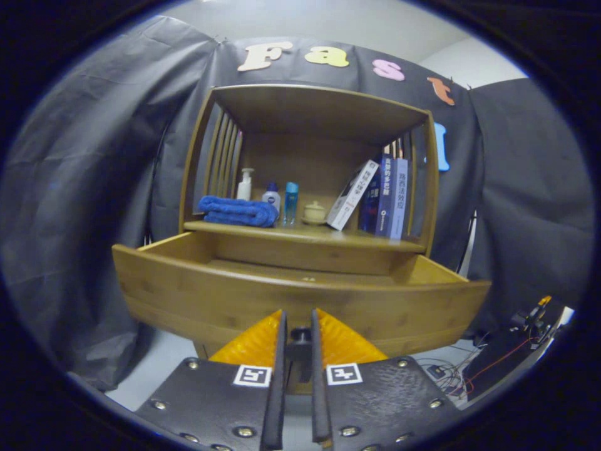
[INFO] point (154, 214) depth beyond point (225, 212) (mm): 251
[INFO] far object point (322, 108) vs point (180, 106): point (180, 106)
[INFO] front-most of point (377, 138), point (370, 106): point (370, 106)
[INFO] point (377, 138)–point (161, 308) distance (mm): 771
